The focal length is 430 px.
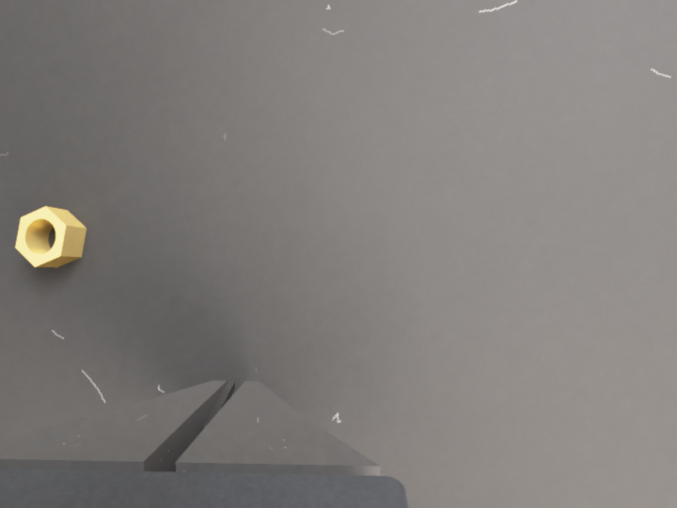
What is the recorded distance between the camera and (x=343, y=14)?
12.6 cm

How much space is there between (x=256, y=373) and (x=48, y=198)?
89mm

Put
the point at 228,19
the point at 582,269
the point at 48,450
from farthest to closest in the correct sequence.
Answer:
1. the point at 228,19
2. the point at 582,269
3. the point at 48,450

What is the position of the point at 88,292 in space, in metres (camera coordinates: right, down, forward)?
(-0.078, 0.012, 0.136)

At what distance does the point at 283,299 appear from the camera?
0.125 m

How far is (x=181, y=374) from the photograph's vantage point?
13.0cm

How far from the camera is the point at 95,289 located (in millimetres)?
136

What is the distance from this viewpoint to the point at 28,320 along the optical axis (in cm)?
14.0

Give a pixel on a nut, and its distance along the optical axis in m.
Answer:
(39,233), 0.136 m

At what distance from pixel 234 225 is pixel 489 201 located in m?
0.073

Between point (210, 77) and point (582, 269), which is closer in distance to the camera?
point (582, 269)

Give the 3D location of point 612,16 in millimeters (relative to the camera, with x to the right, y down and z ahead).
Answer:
(71, -62, 113)

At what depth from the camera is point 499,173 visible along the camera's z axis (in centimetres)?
11.6

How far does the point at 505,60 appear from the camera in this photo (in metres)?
0.117

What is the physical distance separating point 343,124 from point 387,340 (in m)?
0.062

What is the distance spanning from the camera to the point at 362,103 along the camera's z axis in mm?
124

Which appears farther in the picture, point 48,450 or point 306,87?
point 306,87

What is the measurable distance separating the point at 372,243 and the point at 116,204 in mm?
82
